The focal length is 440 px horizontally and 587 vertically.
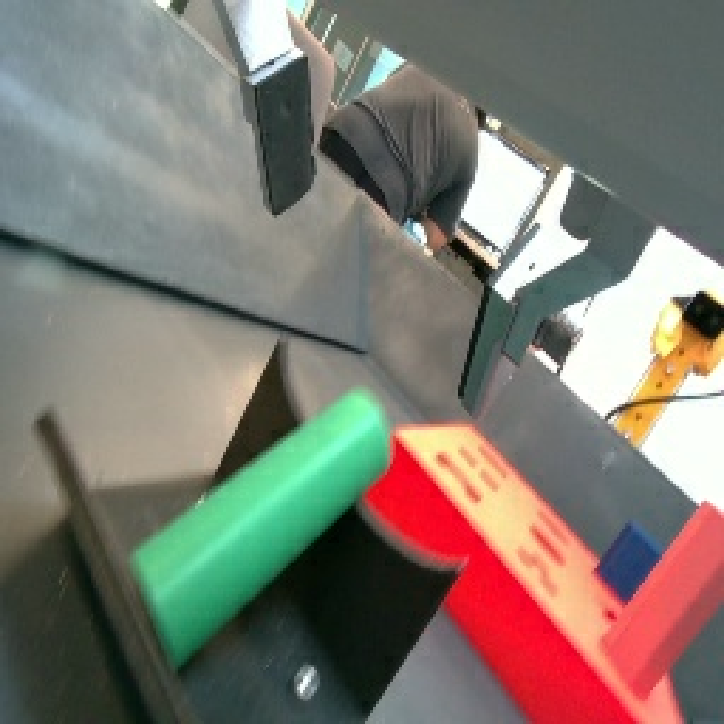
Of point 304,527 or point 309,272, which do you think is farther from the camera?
point 309,272

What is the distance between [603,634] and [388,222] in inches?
20.40

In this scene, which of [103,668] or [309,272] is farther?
[309,272]

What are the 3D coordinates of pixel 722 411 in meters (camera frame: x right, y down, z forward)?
(1.630, 0.165, 1.933)

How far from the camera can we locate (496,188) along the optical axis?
8.068ft

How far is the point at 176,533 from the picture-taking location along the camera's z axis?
14.4cm

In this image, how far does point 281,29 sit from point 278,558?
0.132 m

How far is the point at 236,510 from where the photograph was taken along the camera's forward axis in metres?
0.151

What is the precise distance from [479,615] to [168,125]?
391 mm

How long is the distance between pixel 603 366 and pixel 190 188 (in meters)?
2.113

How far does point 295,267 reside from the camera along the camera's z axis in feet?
1.753

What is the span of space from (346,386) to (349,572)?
1.051 ft

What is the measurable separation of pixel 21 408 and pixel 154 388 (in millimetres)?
79

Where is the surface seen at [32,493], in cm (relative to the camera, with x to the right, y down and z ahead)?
(-12.5, 3.9, 17.0)

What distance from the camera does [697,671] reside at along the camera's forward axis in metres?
0.458

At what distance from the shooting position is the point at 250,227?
1.540 ft

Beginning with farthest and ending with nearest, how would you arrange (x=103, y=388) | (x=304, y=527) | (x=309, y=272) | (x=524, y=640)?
1. (x=309, y=272)
2. (x=524, y=640)
3. (x=103, y=388)
4. (x=304, y=527)

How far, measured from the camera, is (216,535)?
14.5 cm

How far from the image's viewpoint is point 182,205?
391mm

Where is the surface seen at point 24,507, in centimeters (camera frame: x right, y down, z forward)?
(-12.4, 4.1, 16.4)

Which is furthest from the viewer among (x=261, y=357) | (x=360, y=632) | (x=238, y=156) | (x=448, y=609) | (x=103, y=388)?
(x=238, y=156)

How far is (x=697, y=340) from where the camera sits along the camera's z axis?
0.540m

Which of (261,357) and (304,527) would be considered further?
(261,357)
